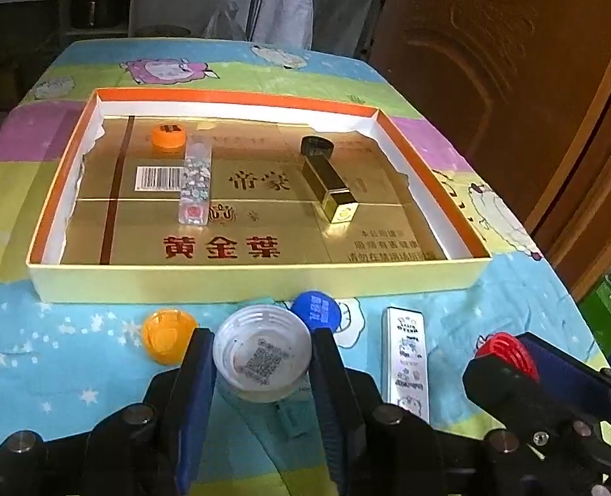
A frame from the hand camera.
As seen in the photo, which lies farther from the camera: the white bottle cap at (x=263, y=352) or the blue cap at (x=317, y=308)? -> blue cap
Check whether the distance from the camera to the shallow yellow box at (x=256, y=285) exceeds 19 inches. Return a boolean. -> false
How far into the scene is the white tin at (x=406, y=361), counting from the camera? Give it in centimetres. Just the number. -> 21.4
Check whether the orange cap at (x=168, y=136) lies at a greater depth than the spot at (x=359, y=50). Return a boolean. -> false
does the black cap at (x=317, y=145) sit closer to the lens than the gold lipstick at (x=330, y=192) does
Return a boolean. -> false
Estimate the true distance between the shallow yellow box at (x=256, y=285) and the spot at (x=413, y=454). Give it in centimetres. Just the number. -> 15.7
